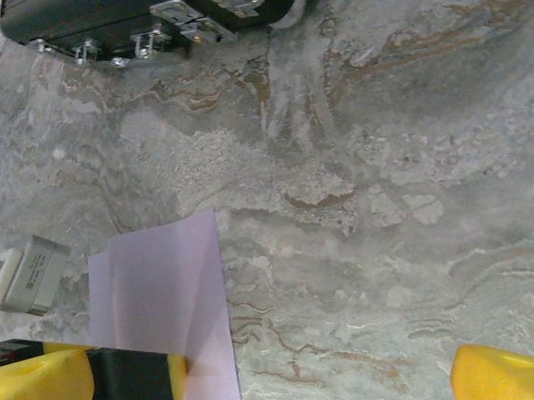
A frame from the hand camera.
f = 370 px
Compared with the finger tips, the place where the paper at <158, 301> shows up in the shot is higher.
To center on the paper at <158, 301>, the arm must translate left.
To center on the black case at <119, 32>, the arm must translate left.
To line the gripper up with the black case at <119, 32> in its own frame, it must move 9 cm up.
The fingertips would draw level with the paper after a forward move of 15 cm.
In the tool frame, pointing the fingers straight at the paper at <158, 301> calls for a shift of 8 cm left and 9 cm down.
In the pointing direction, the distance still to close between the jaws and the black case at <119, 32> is 20 cm.
